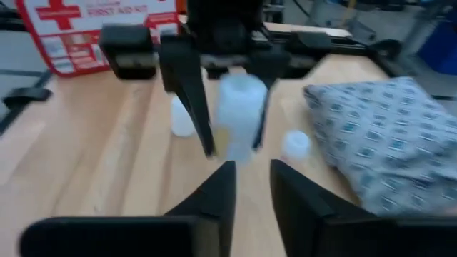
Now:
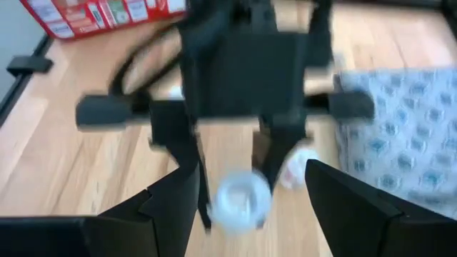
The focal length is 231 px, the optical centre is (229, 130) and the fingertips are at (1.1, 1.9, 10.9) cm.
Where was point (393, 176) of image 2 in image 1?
[368, 147]
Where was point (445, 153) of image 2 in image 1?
[400, 128]
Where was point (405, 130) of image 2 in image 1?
[367, 115]
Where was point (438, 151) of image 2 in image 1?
[395, 127]
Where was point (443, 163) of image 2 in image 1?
[401, 133]
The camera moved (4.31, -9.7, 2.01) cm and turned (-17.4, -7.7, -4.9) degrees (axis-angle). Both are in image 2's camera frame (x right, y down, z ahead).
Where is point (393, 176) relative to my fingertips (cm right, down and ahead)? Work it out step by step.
Same point in image 1: (368, 147)
Lens distortion: small
Corrected for the turn = (368, 147) rotated by (17.4, 7.7, 4.9) degrees = (418, 89)
Disparity in y = 89 − 176 = -87 px
Pixels from centre = 89 − 130 = -41 px
Depth = (focal length × move down − pixels from centre × move ahead) ÷ disparity = (231 × (-9.7) − (-41) × 2.01) ÷ (-87) = (-2240.7 − (-82.41)) ÷ (-87) = -2158.29 ÷ (-87) = 24.8 cm
Right of the camera ≈ 17.9 cm
Down from the camera ≈ 5.0 cm
Offset = (right, down, depth) − fingertips = (17.9, 5.0, 24.8) − (1.1, 1.9, 10.9) = (16.8, 3.1, 13.9) cm
Between the fingers? no
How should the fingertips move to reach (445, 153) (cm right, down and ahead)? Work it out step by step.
Same point in image 1: (400, 128)
Lens distortion: small
Corrected for the turn = (400, 128) rotated by (17.4, 7.7, 4.9) degrees = (466, 70)
Disparity in y = 70 − 153 = -83 px
Pixels from centre = 70 − 130 = -60 px
Depth = (focal length × move down − pixels from centre × move ahead) ÷ disparity = (231 × (-9.7) − (-60) × 2.01) ÷ (-83) = (-2240.7 − (-120.6)) ÷ (-83) = -2120.1 ÷ (-83) = 25.5 cm
Right of the camera ≈ 24.3 cm
Down from the camera ≈ 2.6 cm
Offset = (right, down, depth) − fingertips = (24.3, 2.6, 25.5) − (1.1, 1.9, 10.9) = (23.2, 0.7, 14.6) cm
Between the fingers? no
